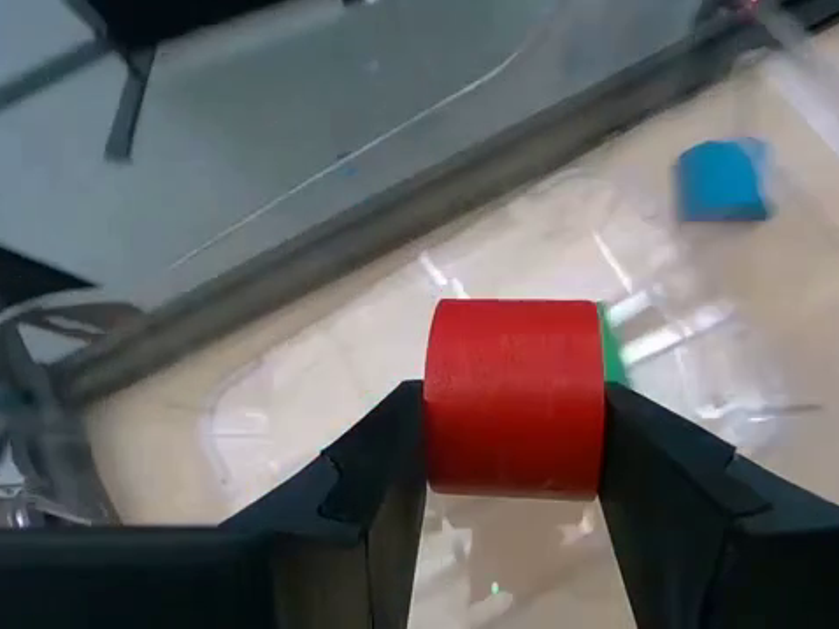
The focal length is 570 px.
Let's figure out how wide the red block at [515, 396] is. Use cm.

2.9 centimeters

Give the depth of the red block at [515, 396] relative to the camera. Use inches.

3.7 inches

